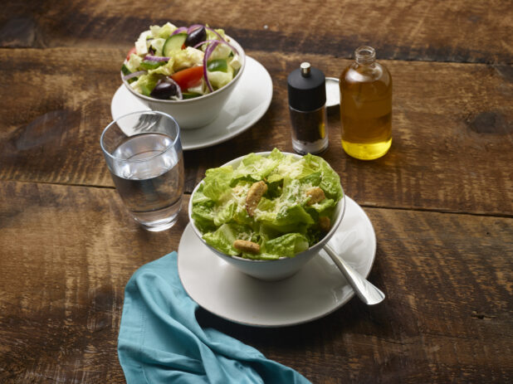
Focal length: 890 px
Tell me how far into the scene pixel (160, 328) sits, measured from the camera. 882 mm
Kindly provide the distance between the white ceramic bowl at (275, 264) and the glass of water at (146, 166). 214 mm
what is distance of the white dinner plate at (284, 293) to the camera 881 mm
Is the white ceramic bowl at (275, 264) in front of the glass oil bottle, as seen from the camera? Reply YES or NO. YES
camera to the glass of water at (146, 166) distance pls 970 mm
